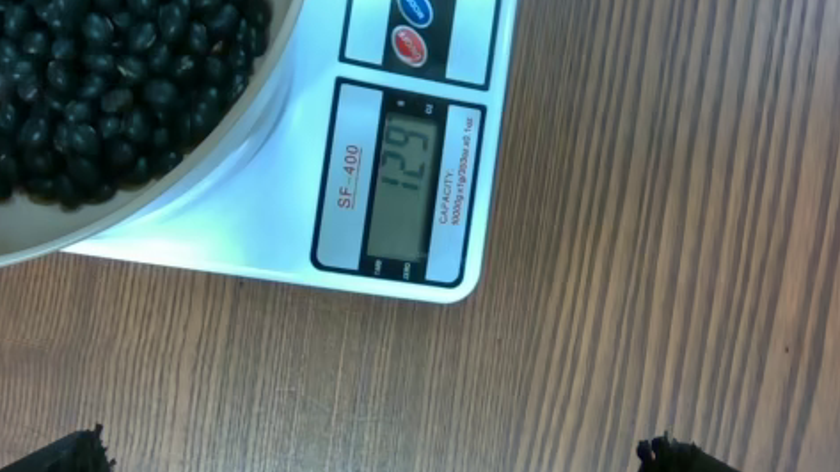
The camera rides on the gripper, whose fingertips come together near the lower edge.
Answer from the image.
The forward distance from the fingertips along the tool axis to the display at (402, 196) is 5 in.
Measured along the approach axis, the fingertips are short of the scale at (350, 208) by 5 in.
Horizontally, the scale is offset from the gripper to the left.
